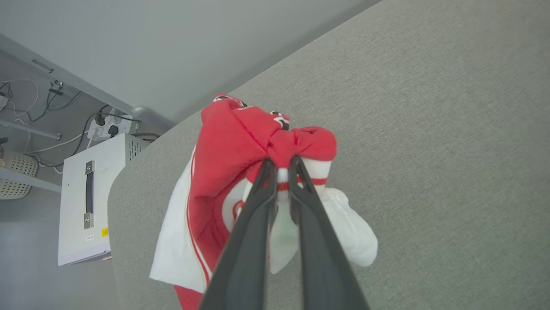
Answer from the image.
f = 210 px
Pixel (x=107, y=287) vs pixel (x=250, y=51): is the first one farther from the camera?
Yes.
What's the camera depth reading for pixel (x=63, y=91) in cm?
Around 106.5 cm.
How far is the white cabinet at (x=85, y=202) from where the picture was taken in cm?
Around 58.4 cm.
